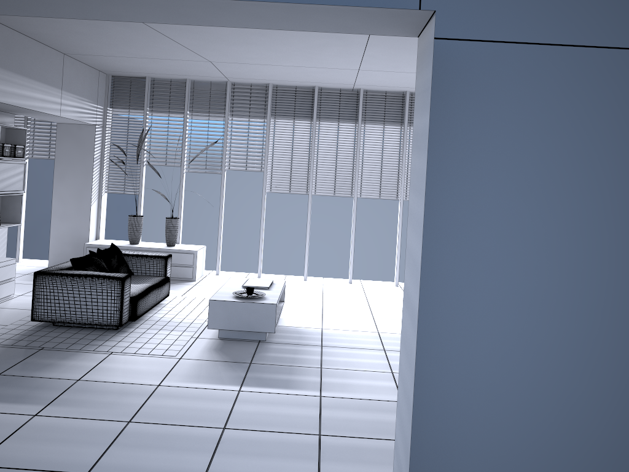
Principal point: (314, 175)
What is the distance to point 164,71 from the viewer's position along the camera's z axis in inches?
316

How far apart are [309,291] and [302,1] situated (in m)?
5.89

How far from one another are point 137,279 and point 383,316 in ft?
9.61

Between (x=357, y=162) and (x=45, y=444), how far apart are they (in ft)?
19.9

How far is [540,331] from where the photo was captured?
226 cm

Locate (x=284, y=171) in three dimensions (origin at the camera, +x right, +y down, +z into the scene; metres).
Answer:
(-0.48, -0.06, 8.60)

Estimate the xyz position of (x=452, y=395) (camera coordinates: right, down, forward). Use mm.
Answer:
(576, 918, 2262)

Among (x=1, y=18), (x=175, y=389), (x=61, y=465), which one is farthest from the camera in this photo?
(x=1, y=18)

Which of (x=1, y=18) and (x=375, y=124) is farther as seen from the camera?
(x=375, y=124)

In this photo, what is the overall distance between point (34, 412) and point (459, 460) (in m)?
2.72

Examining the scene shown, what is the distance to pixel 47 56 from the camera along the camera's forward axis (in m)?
6.76

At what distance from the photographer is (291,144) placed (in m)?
8.60

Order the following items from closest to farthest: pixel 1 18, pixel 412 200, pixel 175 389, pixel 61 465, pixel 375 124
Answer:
pixel 412 200
pixel 61 465
pixel 175 389
pixel 1 18
pixel 375 124

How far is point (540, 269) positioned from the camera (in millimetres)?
2259

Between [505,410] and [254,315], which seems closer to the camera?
[505,410]

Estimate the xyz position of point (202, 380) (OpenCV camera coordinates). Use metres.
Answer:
(-0.86, 1.58, 4.17)

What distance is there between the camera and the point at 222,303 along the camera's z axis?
518cm

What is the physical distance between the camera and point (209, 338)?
5.24 m

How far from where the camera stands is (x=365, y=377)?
4.44 meters

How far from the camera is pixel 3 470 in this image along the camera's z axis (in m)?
2.81

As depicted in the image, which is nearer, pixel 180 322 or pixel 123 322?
pixel 123 322

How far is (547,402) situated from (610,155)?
1.06m

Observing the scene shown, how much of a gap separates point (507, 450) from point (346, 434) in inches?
55.4
